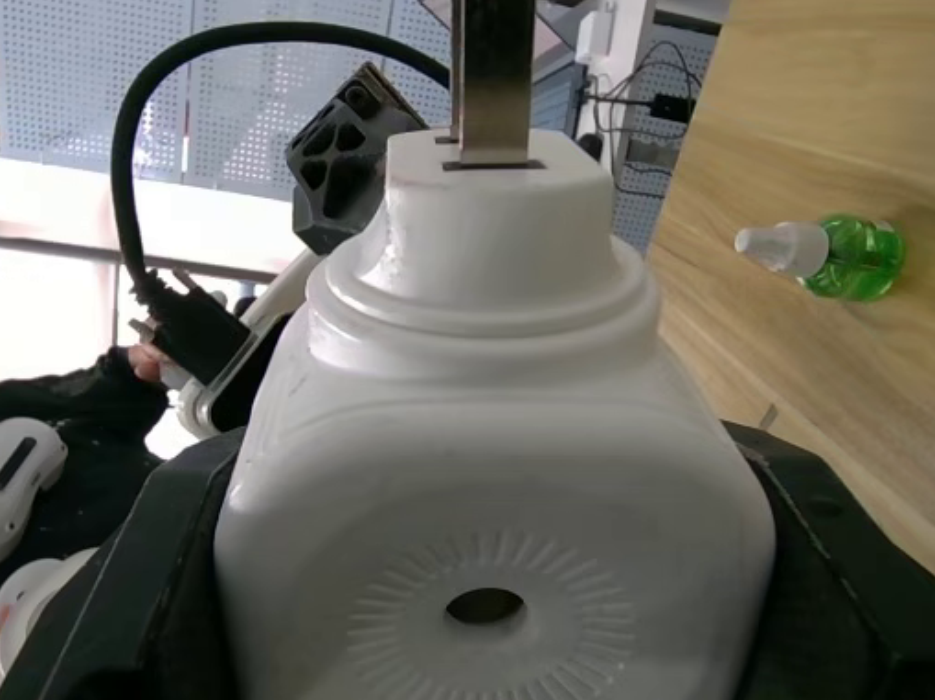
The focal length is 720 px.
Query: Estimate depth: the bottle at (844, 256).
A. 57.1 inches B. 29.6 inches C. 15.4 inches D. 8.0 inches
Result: C. 15.4 inches
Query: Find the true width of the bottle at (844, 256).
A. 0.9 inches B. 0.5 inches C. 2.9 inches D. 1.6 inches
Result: D. 1.6 inches
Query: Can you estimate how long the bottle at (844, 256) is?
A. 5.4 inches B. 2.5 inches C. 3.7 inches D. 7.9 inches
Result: C. 3.7 inches
